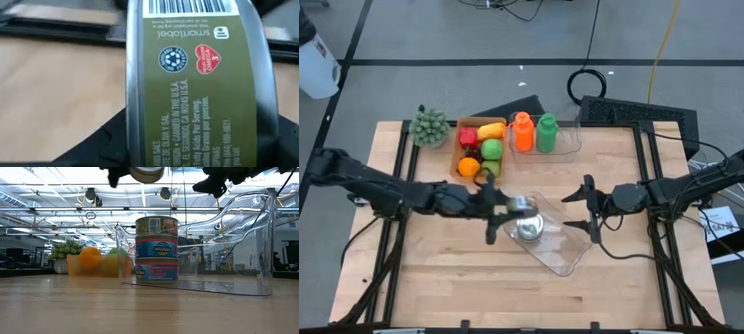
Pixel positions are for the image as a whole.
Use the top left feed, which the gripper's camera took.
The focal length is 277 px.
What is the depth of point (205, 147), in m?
0.067
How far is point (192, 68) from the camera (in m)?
0.072
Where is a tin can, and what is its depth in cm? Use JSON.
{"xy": [198, 89], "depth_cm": 7.0}
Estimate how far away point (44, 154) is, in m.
0.375
